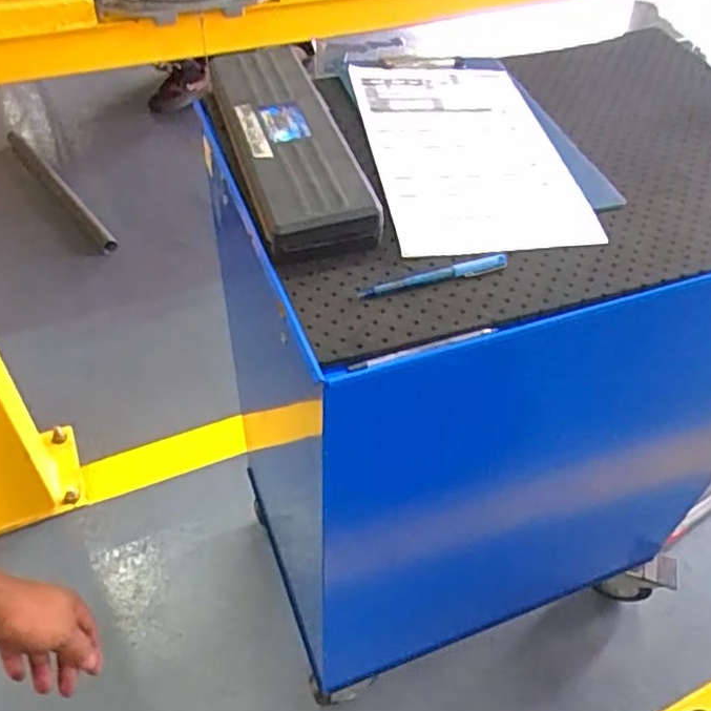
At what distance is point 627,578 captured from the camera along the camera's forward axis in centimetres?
131.9

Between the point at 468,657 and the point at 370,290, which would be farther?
the point at 468,657

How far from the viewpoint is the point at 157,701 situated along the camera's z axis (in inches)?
51.87

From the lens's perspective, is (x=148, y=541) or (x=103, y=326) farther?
(x=103, y=326)

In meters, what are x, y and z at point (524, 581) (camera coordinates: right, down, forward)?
(0.312, 0.416, 1.305)

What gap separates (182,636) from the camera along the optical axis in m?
1.398

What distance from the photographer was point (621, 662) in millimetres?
1344

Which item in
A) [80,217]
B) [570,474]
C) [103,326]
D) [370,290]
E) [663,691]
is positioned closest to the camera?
[370,290]

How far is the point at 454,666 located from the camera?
52.44 inches

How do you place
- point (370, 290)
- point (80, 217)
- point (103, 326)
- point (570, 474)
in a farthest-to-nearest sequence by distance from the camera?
point (80, 217), point (103, 326), point (570, 474), point (370, 290)

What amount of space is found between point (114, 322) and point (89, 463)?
0.485 m

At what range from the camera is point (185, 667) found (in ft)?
4.465

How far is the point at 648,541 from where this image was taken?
1342mm

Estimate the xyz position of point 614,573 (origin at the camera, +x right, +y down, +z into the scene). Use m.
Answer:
(0.480, 0.403, 1.305)

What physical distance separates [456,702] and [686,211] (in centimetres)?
98.4

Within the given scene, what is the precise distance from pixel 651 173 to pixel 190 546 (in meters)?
1.181

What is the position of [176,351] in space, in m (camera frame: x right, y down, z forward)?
(-0.468, -0.012, 1.862)

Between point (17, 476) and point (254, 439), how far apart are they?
19.31 inches

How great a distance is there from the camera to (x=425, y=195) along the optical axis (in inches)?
28.34

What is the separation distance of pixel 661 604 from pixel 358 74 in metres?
1.159

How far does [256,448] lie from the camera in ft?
5.318

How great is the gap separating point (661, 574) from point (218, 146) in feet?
3.666

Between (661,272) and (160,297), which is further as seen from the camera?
(160,297)
